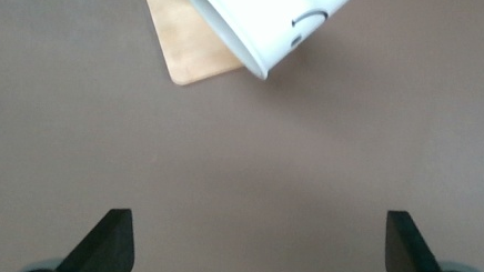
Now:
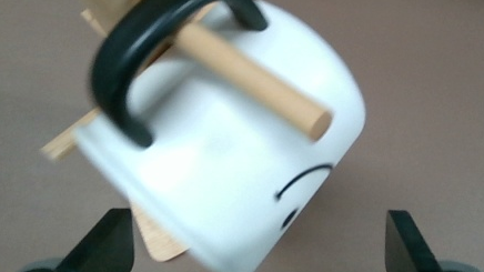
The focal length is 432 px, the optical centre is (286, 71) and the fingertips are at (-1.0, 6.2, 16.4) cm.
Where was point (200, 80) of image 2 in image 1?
out of view
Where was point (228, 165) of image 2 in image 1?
out of view
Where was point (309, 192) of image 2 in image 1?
[310, 29]
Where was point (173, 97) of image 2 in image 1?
out of view
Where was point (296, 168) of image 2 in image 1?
[307, 6]
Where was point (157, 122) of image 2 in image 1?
out of view
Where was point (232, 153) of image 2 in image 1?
out of view
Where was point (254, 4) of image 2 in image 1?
out of view
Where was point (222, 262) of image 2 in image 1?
[256, 53]
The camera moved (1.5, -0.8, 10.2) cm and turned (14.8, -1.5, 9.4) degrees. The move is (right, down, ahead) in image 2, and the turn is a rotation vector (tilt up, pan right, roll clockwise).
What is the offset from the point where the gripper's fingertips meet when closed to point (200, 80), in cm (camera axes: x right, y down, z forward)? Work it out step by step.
Match in image 1: out of view, so can't triangulate
Depth by eye: about 15.1 cm
Right of the camera = (x - centre x) * depth / focal length = (200 - 286) * 15.1 / 432 = -3.0 cm
Down from the camera = (y - centre y) * depth / focal length = (80 - 71) * 15.1 / 432 = 0.3 cm
From the fingertips = (right, down, depth) - fingertips = (-3.0, 0.3, 15.1) - (-1.0, 6.2, 16.4) = (-2.0, -5.9, -1.3) cm
Between the fingers? no
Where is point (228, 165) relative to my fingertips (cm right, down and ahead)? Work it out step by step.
Match in image 1: out of view, so can't triangulate
Depth by eye: about 14.6 cm
Right of the camera = (x - centre x) * depth / focal length = (228 - 286) * 14.6 / 432 = -2.0 cm
Down from the camera = (y - centre y) * depth / focal length = (165 - 71) * 14.6 / 432 = 3.2 cm
From the fingertips = (right, down, depth) - fingertips = (-2.0, 3.2, 14.6) - (-1.0, 6.2, 16.4) = (-1.0, -3.0, -1.8) cm
Between the fingers? no
